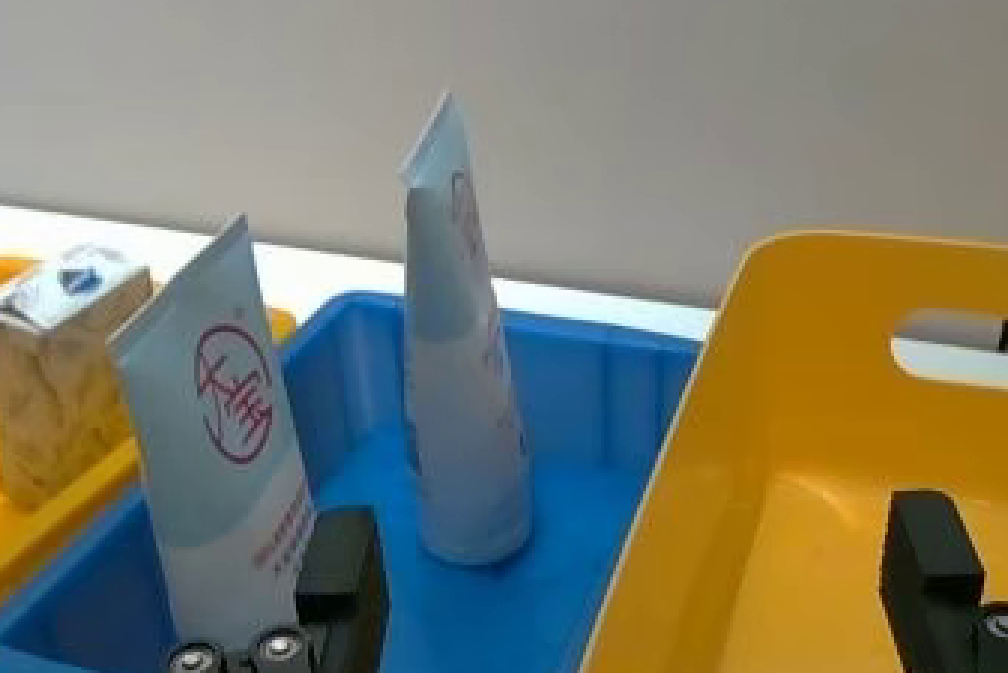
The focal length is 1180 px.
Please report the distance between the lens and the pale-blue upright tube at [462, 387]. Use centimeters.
39.6
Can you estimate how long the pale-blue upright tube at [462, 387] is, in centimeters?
15.9
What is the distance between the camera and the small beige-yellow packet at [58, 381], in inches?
16.7
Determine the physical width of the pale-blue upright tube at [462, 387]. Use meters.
0.034
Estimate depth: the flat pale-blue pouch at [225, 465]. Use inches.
12.1
